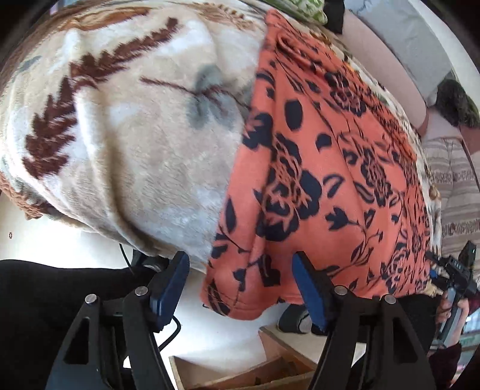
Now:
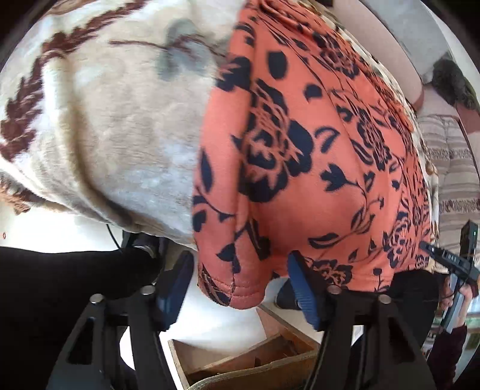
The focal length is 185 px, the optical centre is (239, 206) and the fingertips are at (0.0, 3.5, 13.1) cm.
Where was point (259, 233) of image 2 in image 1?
[271, 266]
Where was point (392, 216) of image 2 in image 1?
[390, 247]
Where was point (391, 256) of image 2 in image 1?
[389, 284]
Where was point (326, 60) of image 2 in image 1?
[336, 99]
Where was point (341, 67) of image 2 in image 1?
[349, 106]
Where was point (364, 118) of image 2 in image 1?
[368, 157]
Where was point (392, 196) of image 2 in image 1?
[391, 229]
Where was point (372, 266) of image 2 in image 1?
[371, 294]
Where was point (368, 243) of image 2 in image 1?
[366, 273]
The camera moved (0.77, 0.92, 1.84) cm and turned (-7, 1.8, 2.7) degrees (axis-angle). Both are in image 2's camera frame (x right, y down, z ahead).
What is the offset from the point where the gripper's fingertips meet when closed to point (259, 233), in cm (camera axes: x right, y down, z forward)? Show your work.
Match in image 1: (271, 266)
Lens distortion: small
Without the rotation = (271, 266) rotated by (7, -1.8, -2.7) degrees = (266, 240)
Disparity in x = 266 - 259 = 7 px, too small to triangulate
Depth by eye ≈ 10.0 cm
Right of the camera = (x - centre x) · depth / focal length = (259 - 239) · 10.0 / 185 = 1.1 cm
Down from the camera = (y - centre y) · depth / focal length = (233 - 206) · 10.0 / 185 = 1.5 cm
Offset = (right, down, depth) - fingertips = (1.1, 1.5, 10.0) - (0.0, 3.5, 13.1) = (1.1, -2.0, -3.1) cm
Between the fingers? no
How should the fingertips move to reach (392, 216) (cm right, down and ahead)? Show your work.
Match in image 1: (390, 247)
Lens distortion: too large to triangulate
Depth by eye ≈ 14.7 cm
Right of the camera ≈ 16.5 cm
Down from the camera ≈ 1.1 cm
Offset = (right, down, depth) - fingertips = (16.5, 1.1, 14.7) - (0.0, 3.5, 13.1) = (16.5, -2.4, 1.6) cm
Between the fingers? no
